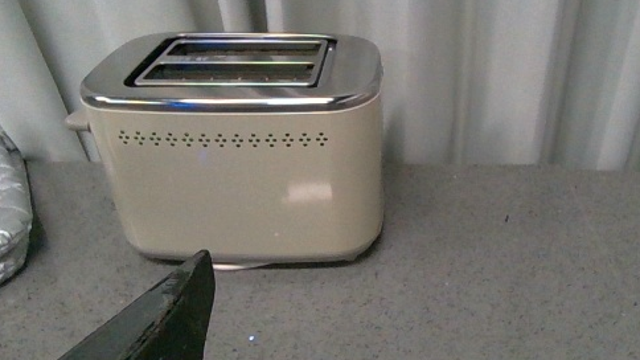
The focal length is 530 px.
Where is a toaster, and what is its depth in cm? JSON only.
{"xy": [243, 147], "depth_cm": 42.4}
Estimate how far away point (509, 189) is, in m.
0.615
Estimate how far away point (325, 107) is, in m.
0.408
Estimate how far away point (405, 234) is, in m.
0.545
